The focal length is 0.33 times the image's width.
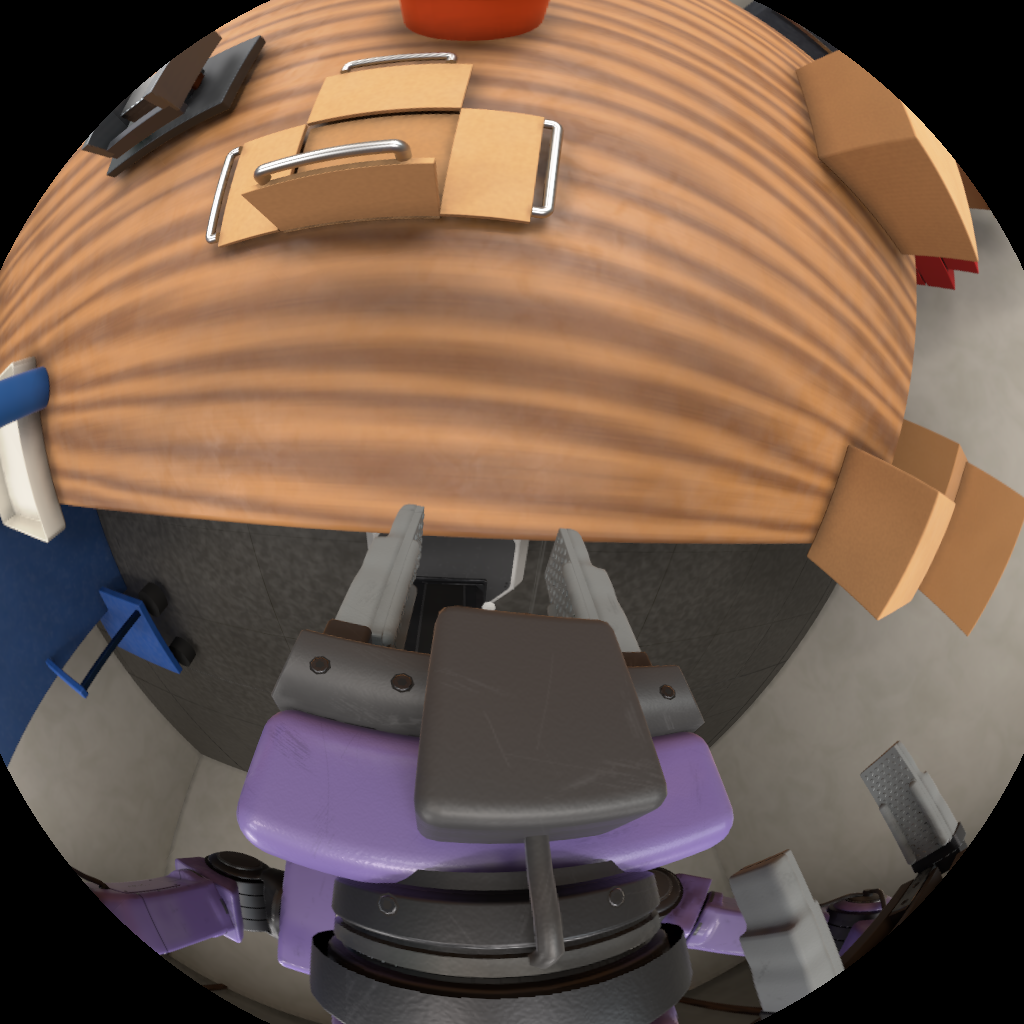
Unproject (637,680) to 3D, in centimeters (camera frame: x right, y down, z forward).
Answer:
(3.0, 4.1, 7.1)

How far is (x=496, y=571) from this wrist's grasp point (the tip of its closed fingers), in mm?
858

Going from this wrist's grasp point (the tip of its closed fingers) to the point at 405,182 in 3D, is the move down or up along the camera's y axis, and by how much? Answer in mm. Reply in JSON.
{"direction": "up", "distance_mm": 230}

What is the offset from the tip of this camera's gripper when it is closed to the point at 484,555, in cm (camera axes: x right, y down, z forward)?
(-6.8, 11.0, 81.2)

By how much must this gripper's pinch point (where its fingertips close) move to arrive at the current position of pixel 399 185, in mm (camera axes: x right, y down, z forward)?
(-64, -231, -14)

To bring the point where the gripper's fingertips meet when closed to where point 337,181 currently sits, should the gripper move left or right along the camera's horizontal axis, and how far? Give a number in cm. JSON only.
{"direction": "left", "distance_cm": 10.3}

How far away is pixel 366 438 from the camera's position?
274 mm

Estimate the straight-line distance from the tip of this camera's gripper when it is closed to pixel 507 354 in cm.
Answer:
17.4

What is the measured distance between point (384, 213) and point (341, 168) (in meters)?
0.066

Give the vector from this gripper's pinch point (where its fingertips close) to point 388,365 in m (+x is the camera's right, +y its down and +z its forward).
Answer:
(-0.090, -0.134, 0.092)

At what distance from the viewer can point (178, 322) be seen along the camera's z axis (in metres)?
0.185

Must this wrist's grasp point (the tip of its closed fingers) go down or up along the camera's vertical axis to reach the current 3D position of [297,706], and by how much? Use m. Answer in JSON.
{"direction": "down", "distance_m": 0.023}

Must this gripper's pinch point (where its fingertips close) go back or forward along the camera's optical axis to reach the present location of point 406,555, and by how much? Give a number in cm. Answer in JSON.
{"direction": "back", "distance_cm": 4.4}

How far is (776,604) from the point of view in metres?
1.720

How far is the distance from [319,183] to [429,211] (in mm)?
88

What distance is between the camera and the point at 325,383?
24.7cm

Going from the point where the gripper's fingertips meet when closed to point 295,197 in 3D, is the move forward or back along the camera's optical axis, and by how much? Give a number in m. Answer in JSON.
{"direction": "back", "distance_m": 0.027}

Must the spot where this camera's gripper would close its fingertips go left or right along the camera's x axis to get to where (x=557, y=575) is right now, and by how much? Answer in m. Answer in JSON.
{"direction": "right", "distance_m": 0.031}

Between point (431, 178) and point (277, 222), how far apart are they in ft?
0.448

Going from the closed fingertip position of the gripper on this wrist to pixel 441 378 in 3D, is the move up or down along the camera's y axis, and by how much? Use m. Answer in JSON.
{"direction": "up", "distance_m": 0.123}
